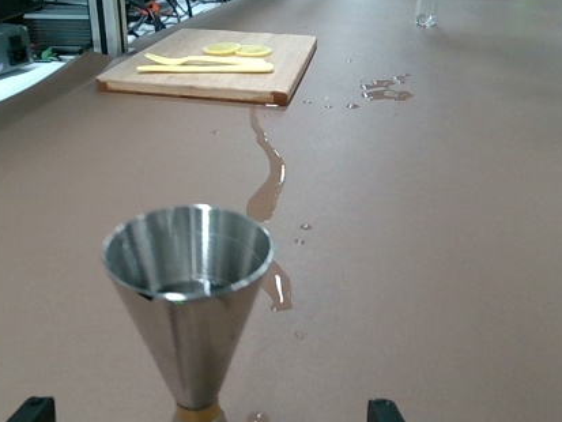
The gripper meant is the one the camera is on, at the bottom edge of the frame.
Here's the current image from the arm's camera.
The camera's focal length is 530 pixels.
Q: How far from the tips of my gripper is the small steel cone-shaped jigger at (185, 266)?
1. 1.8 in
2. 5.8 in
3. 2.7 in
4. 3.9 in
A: 1. 1.8 in
